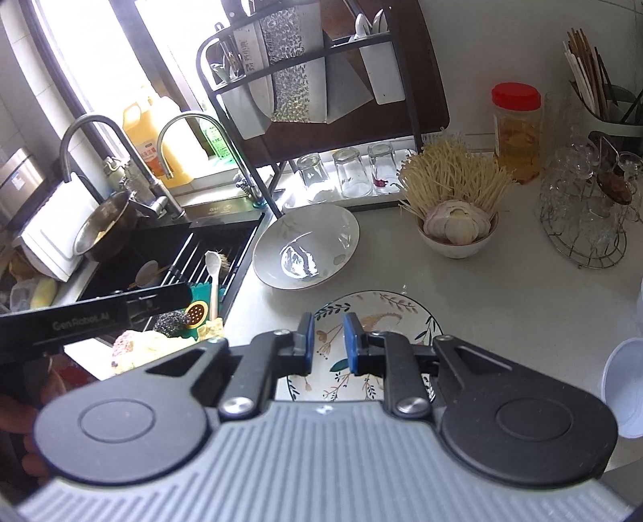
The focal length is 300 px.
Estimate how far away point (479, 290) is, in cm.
36.3
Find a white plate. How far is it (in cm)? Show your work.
Position in the image: (309, 243)
Endpoints: (261, 280), (351, 213)
Span in pixels = √((351 − 261)² + (280 − 213)²) = 112 px
Real span ≈ 18.3 cm
Distance = focal length × real span / span in pixels = 300 × 18.3 / 112 = 49.0 cm
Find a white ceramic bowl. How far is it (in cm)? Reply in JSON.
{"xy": [449, 251], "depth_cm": 36.5}
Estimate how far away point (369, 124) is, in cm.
46.5
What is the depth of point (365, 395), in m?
0.313
